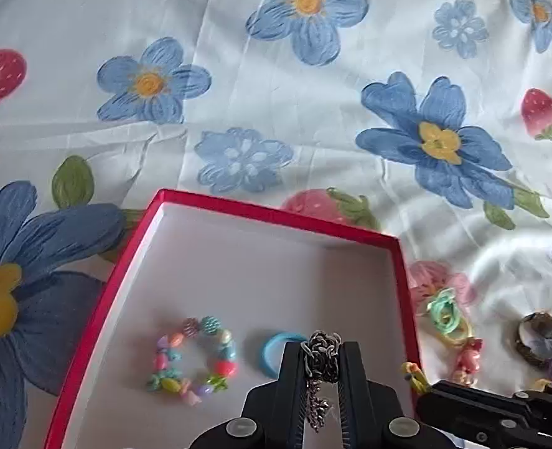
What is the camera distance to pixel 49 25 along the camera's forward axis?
1.280 feet

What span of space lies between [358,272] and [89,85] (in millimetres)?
394

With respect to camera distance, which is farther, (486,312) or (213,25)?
(213,25)

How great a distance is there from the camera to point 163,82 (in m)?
0.45

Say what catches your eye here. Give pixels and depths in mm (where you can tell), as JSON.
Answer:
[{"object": "blue ring", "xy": [282, 352]}, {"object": "beaded bracelet", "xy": [191, 360]}, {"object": "red tray", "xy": [266, 215], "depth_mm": 323}]

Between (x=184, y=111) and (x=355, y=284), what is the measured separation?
295 millimetres

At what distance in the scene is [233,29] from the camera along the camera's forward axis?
0.45m

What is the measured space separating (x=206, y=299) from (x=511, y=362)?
27.3cm

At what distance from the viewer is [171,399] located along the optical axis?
0.21 metres

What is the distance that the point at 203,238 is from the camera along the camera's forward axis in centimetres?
31.5

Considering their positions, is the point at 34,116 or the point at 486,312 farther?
the point at 34,116

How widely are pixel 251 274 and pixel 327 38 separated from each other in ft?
1.18

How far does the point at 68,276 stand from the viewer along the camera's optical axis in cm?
25.7

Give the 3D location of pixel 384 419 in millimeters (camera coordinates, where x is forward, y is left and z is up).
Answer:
(77, -24, -45)

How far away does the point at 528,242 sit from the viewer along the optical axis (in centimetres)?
42.4

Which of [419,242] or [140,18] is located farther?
[140,18]

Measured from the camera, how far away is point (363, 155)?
1.562 ft

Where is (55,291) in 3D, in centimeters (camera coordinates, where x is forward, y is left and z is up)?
(24.6, 16.4, -4.5)
